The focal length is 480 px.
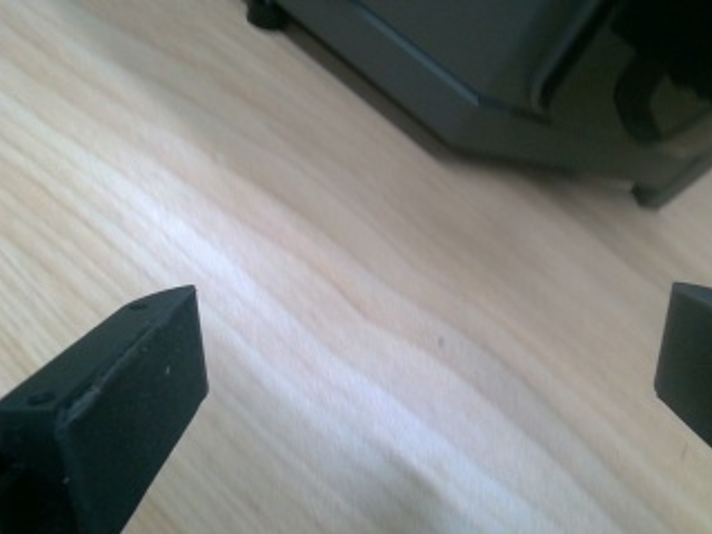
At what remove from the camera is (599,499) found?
0.120 metres

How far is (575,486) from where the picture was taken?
0.393ft

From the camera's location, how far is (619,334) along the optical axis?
15.8 centimetres

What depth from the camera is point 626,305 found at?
16.8 centimetres

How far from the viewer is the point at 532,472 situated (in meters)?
0.119
